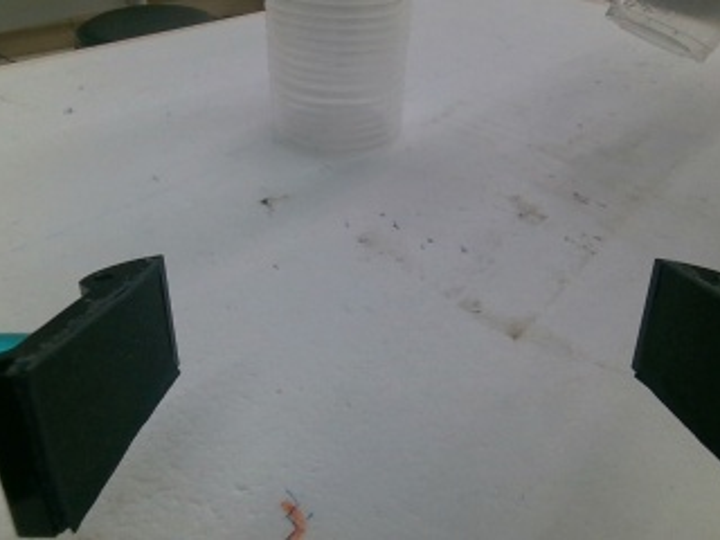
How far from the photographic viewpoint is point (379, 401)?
14.4cm

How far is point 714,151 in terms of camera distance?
0.902 feet

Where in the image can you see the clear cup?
(680,25)

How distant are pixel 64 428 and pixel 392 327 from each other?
115 millimetres

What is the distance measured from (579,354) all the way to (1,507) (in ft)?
0.527

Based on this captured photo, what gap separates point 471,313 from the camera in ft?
0.565

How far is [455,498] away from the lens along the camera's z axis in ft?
0.406

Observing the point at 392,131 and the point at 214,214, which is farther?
the point at 392,131

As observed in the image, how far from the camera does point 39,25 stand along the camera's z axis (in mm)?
1540

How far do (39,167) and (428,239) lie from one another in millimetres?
190

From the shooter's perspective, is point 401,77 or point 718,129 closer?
point 401,77

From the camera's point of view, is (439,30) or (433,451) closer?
(433,451)

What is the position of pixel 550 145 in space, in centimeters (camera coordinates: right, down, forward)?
(10.6, -7.0, 27.2)

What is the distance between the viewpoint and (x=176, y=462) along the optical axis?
128 mm

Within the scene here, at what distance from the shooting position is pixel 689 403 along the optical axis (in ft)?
0.276

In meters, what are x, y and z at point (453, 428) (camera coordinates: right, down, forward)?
(0.027, 0.045, 0.139)

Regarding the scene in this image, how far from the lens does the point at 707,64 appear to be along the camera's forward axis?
0.391 m

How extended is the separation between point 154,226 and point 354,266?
86 mm
